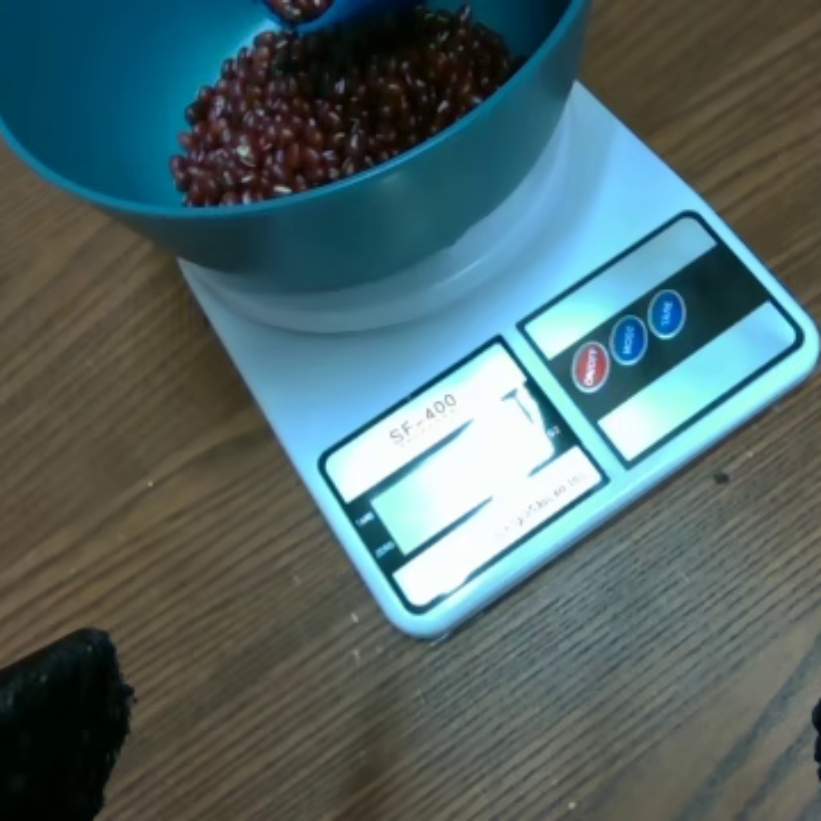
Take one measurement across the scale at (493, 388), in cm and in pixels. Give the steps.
Actual size ≈ 15.1 cm
Edge pixels: (293, 461), (707, 207)
Size in pixels = √((707 - 293)² + (461 - 207)²) = 486 px
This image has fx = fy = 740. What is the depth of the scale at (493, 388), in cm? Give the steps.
Depth = focal length · actual size / size in pixels = 740 · 15.1 / 486 = 23.0 cm
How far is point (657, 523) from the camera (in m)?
0.22
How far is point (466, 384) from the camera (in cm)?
22.4
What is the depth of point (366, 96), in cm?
23.3
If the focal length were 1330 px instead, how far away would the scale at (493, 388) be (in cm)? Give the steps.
Depth = focal length · actual size / size in pixels = 1330 · 15.1 / 486 = 41.3 cm
